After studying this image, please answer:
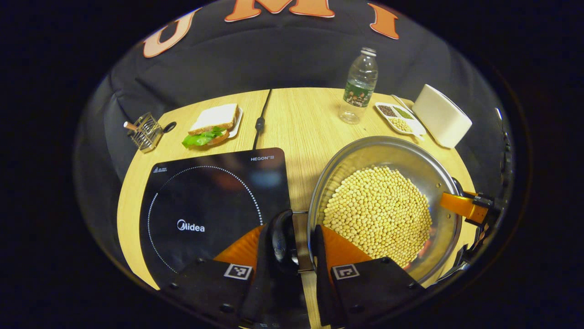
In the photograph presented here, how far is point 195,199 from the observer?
165 mm

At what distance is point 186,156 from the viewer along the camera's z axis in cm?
25.8

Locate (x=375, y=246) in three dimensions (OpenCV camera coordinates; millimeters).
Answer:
(111, 120, 145)

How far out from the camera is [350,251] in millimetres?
83

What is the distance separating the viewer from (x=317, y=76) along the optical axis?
0.417 metres

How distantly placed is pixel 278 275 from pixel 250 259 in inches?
0.95

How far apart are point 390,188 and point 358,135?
150 mm

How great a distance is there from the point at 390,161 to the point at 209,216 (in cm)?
28.0

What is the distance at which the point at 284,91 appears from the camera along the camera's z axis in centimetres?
40.0

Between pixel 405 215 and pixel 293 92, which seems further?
pixel 293 92

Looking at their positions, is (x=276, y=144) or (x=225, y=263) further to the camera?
(x=276, y=144)

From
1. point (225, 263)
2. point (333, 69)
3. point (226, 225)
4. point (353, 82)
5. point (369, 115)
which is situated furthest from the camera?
point (333, 69)

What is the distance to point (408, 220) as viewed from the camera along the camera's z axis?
16.0 cm

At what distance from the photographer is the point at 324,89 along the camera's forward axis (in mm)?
409

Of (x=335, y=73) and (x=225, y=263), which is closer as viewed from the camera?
(x=225, y=263)

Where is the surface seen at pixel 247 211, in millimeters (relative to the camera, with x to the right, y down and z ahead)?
(-54, 60, 162)

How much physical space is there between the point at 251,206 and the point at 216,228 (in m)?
0.056

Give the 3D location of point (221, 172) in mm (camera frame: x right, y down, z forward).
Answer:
(-102, 9, 192)

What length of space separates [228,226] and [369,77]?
1.114 ft

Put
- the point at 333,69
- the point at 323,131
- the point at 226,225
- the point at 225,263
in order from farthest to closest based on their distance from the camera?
the point at 333,69 > the point at 323,131 > the point at 226,225 > the point at 225,263

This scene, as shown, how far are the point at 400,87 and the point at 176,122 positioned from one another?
90.2 centimetres

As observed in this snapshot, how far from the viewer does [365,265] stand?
5.7 centimetres

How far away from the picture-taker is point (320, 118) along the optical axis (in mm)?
316
